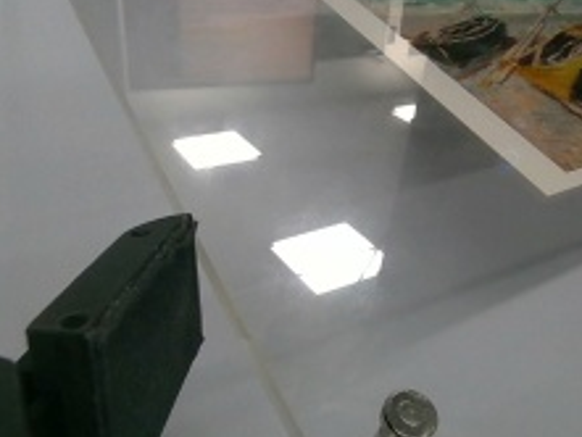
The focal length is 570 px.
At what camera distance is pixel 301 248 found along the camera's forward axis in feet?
0.562

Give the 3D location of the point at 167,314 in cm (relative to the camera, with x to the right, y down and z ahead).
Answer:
(-1.7, 1.4, 8.3)

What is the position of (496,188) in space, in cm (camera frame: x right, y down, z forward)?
(7.7, -1.1, 20.9)

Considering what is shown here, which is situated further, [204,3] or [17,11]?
[204,3]

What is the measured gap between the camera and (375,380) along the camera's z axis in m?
0.154

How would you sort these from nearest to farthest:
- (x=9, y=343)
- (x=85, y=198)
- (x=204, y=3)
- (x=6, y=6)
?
(x=9, y=343), (x=85, y=198), (x=6, y=6), (x=204, y=3)

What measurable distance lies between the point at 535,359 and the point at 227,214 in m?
0.104

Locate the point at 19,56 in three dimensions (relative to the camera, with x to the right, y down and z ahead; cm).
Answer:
(-8.2, -5.0, 18.2)

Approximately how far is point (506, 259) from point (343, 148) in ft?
0.223

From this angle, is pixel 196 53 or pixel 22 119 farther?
pixel 196 53

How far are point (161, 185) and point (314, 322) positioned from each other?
0.059m

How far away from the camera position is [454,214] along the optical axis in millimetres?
195

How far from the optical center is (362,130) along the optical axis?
0.675 ft

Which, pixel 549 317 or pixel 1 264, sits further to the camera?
pixel 549 317

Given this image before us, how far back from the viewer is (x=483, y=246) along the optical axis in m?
0.191

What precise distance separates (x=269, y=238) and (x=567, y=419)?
4.05 inches

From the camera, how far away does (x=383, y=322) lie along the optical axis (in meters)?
0.165

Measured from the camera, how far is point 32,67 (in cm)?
18.2

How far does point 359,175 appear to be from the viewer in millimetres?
194

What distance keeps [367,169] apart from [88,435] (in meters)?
0.145

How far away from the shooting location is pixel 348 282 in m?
0.169

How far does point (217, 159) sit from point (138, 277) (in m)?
0.109

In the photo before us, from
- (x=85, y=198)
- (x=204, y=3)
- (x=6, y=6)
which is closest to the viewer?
(x=85, y=198)
